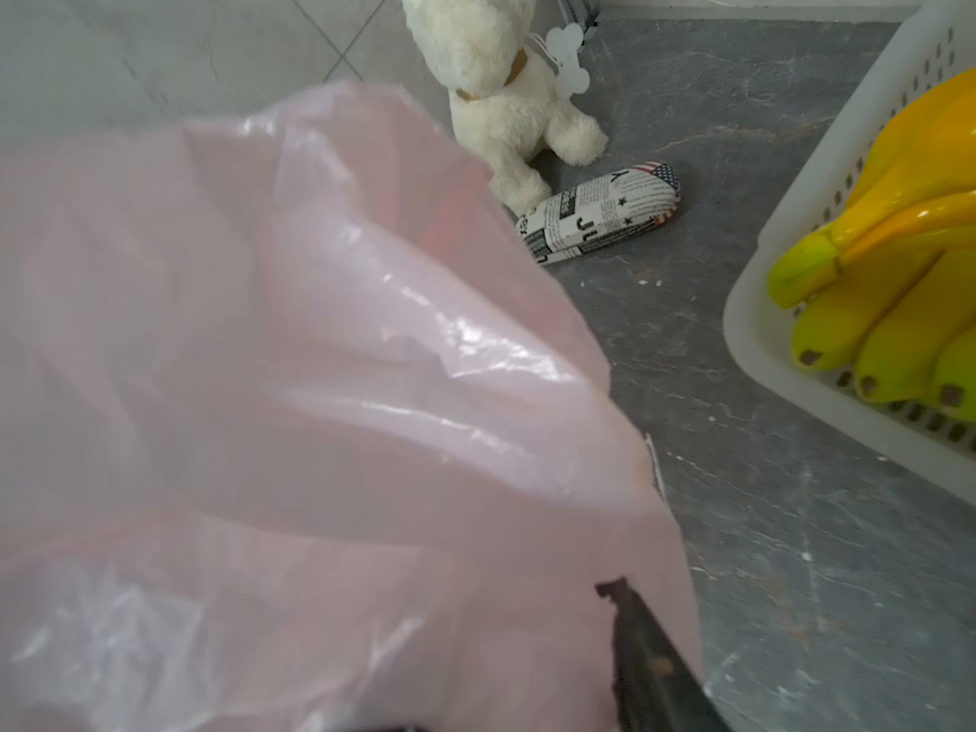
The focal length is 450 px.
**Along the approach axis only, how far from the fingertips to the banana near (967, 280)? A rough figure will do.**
15 centimetres

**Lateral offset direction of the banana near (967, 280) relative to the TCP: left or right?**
Right

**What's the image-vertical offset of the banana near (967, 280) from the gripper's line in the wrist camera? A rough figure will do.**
Up: 2 centimetres

